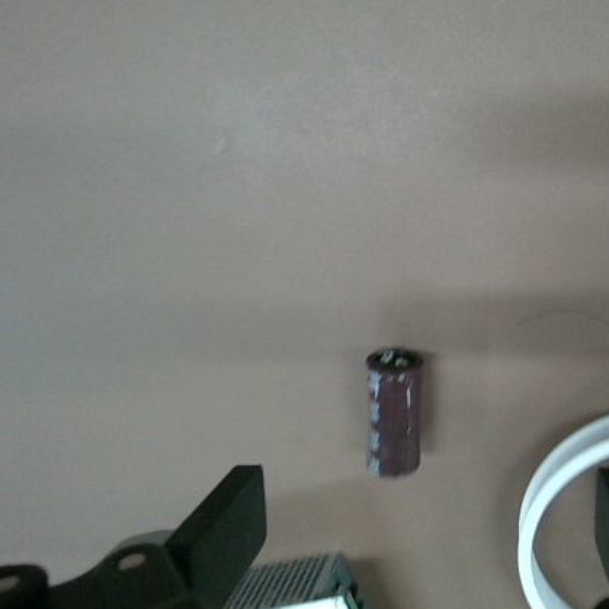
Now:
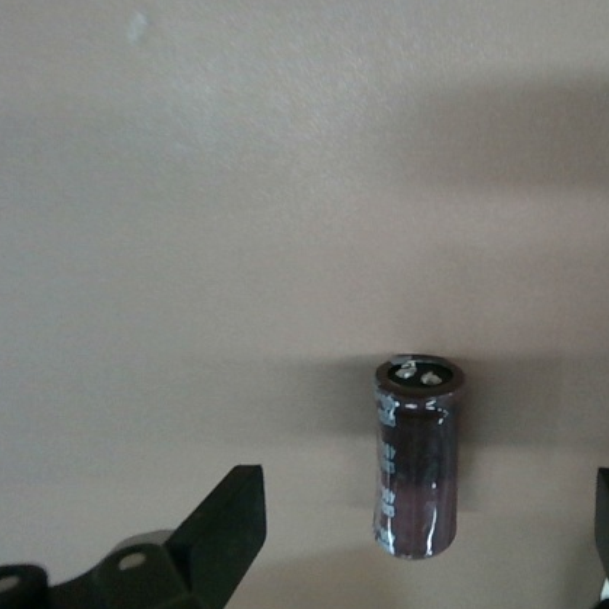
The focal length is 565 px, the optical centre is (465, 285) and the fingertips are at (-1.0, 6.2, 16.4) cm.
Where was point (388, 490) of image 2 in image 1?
[375, 431]
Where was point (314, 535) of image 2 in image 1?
[326, 469]
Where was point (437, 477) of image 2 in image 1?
[406, 425]
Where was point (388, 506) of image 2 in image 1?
[375, 443]
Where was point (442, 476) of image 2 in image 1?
[409, 423]
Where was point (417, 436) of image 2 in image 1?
[392, 399]
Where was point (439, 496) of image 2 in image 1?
[408, 436]
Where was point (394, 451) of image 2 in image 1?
[378, 406]
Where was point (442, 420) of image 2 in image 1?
[408, 388]
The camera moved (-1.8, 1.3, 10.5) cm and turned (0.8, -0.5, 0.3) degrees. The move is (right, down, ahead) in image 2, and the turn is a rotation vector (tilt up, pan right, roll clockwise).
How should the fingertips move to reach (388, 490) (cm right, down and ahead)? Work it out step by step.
Same point in image 1: (375, 431)
Lens distortion: small
Corrected for the turn = (375, 431) rotated by (-0.8, 0.5, -0.3) degrees = (381, 440)
Disparity in y = 440 - 490 = -50 px
Pixels from centre = 440 - 285 = 155 px
Depth = (focal length · move down - pixels from centre · move ahead) / disparity = (565 · 1.3 - 155 · 10.5) / (-50) = (734.5 - 1627.5) / (-50) = -893 / (-50) = 17.9 cm
Right of the camera = (x - centre x) · depth / focal length = (388 - 465) · 17.9 / 565 = -2.4 cm
Down from the camera = (y - centre y) · depth / focal length = (490 - 285) · 17.9 / 565 = 6.5 cm
From the fingertips = (right, down, depth) - fingertips = (-2.4, 6.5, 17.9) - (-1.0, 6.2, 16.4) = (-1.4, 0.3, 1.5) cm
Between the fingers? maybe
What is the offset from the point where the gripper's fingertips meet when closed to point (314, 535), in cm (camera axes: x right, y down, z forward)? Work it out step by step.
Same point in image 1: (326, 469)
Lens distortion: small
Corrected for the turn = (326, 469) rotated by (-0.8, 0.5, -0.3) degrees = (332, 478)
Disparity in y = 478 - 535 = -57 px
Pixels from centre = 478 - 285 = 193 px
Depth = (focal length · move down - pixels from centre · move ahead) / disparity = (565 · 1.3 - 193 · 10.5) / (-57) = (734.5 - 2026.5) / (-57) = -1292 / (-57) = 22.7 cm
Right of the camera = (x - centre x) · depth / focal length = (314 - 465) · 22.7 / 565 = -6.1 cm
Down from the camera = (y - centre y) · depth / focal length = (535 - 285) · 22.7 / 565 = 10.0 cm
From the fingertips = (right, down, depth) - fingertips = (-6.1, 10.0, 22.7) - (-1.0, 6.2, 16.4) = (-5.1, 3.8, 6.3) cm
Between the fingers? no
